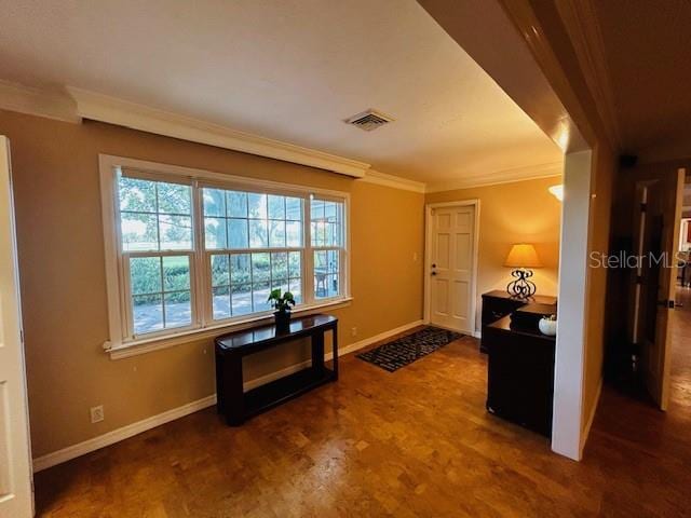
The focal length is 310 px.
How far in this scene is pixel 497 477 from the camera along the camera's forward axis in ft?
6.10

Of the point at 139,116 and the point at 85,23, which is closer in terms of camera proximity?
the point at 85,23

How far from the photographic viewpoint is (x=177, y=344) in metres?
2.48

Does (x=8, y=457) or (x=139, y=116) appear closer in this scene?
(x=8, y=457)

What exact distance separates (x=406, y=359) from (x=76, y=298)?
10.1ft

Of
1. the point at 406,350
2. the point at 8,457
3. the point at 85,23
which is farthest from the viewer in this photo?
the point at 406,350

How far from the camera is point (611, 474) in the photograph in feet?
6.11

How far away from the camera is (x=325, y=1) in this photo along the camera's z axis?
3.83 ft

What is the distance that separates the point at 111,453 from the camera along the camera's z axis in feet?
6.87

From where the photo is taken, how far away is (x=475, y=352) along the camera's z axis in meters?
3.84

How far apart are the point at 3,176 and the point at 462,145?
3.16 meters

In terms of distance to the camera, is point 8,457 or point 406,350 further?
point 406,350

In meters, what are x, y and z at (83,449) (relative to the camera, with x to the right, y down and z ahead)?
(-1.77, 1.29, 2.09)

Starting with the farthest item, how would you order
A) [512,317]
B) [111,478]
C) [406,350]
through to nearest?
[406,350] > [512,317] > [111,478]

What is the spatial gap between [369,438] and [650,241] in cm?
315

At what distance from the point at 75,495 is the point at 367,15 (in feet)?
9.48

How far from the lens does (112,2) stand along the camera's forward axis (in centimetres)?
117

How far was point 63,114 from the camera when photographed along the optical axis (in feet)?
6.37

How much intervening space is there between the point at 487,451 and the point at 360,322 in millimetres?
2125

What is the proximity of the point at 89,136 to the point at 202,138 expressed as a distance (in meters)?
0.70

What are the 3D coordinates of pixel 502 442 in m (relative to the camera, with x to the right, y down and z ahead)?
(1.11, 1.30, 2.17)

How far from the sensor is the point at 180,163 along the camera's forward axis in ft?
7.94

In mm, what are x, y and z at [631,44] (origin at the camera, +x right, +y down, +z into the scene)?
(1297, -974, 1400)
